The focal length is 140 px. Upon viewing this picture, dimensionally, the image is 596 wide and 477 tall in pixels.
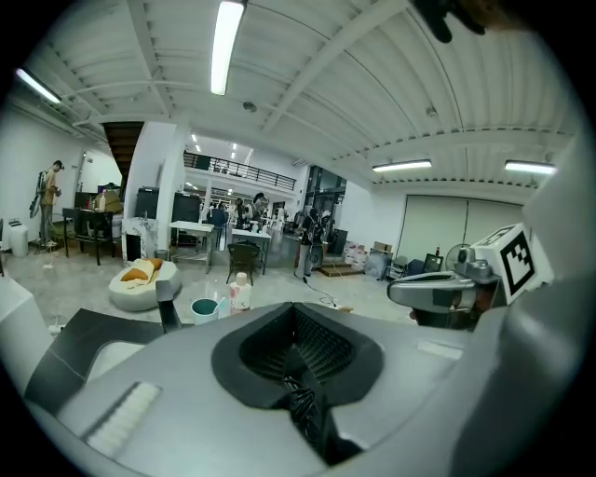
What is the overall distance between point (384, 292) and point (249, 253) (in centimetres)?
288.9

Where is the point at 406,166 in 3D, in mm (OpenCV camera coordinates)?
(2016, -1250, 1967)

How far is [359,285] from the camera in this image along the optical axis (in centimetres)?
288.2

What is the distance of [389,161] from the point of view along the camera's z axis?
2.480m

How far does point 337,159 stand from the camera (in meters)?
3.185

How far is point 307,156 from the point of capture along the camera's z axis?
2.963 meters

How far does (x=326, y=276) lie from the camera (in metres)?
3.160

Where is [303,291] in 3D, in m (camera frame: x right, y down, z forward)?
(0.158, 0.942, 2.298)

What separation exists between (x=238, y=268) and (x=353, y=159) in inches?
137.43

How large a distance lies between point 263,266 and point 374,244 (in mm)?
3328

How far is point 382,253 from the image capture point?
133.53 inches

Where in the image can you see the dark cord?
(304, 409)

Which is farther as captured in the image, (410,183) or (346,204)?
(346,204)

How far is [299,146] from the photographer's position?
2811 millimetres

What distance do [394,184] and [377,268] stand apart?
8.415 feet

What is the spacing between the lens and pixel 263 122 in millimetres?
2163

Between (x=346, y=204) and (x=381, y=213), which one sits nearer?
(x=381, y=213)

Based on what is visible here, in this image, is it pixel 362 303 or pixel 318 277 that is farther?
pixel 318 277
